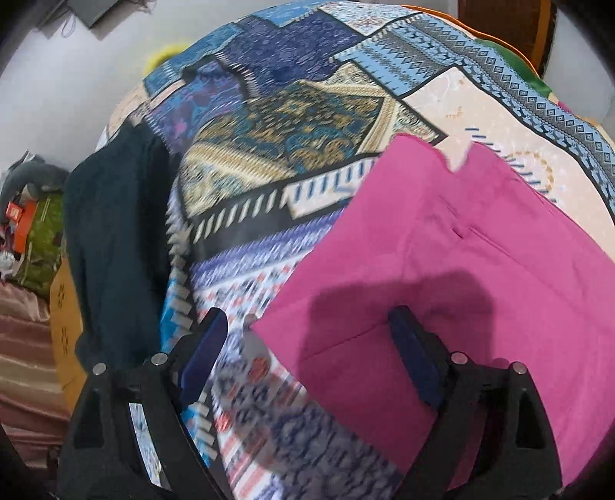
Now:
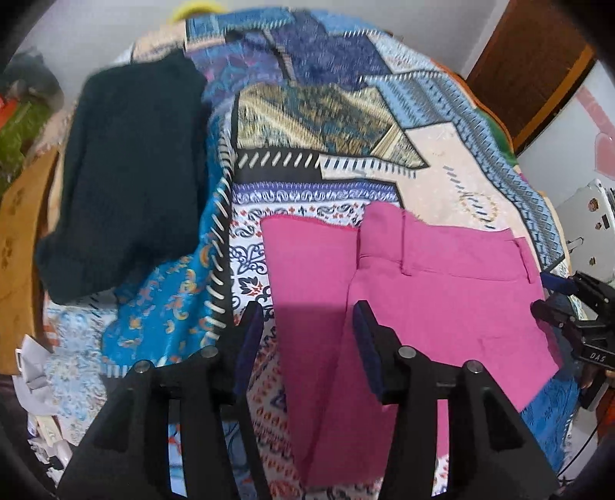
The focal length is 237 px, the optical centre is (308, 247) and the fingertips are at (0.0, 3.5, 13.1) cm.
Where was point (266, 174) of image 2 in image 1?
[225, 240]
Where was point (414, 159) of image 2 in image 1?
[424, 134]
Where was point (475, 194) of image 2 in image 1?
[517, 156]
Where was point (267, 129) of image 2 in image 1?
[218, 180]
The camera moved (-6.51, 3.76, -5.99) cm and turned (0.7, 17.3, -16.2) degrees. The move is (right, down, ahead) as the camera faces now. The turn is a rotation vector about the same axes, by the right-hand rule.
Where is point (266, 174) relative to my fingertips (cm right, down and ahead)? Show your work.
Match in image 1: (225, 240)
Lens distortion: small
Without the rotation = (225, 240) rotated by (-0.7, -17.3, 16.2) degrees = (139, 204)
Shift in x = 139 - 266 = -127 px
Pixels from centre = 139 - 308 = -169 px
Depth = (focal length * move right - pixels from centre * move ahead) / shift = (237 * (-6.51) - (-169) * (-5.99)) / (-127) = (-1542.87 - 1012.31) / (-127) = -2555.18 / (-127) = 20.1 cm
Right of the camera ≈ -3.7 cm
Down from the camera ≈ -6.4 cm
Offset = (right, down, depth) - fingertips = (-3.7, -6.4, 20.1) - (0.0, 3.5, 13.1) = (-3.7, -9.9, 7.0) cm
Between the fingers? no
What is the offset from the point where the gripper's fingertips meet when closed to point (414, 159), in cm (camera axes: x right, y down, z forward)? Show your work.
Match in image 1: (424, 134)
Lens distortion: too large to triangulate
Depth by eye ≈ 28.1 cm
Right of the camera ≈ 14.2 cm
Down from the camera ≈ -11.8 cm
Offset = (right, down, depth) - fingertips = (14.2, -11.8, 28.1) - (0.0, 3.5, 13.1) = (14.2, -15.3, 15.0) cm
Between the fingers? no
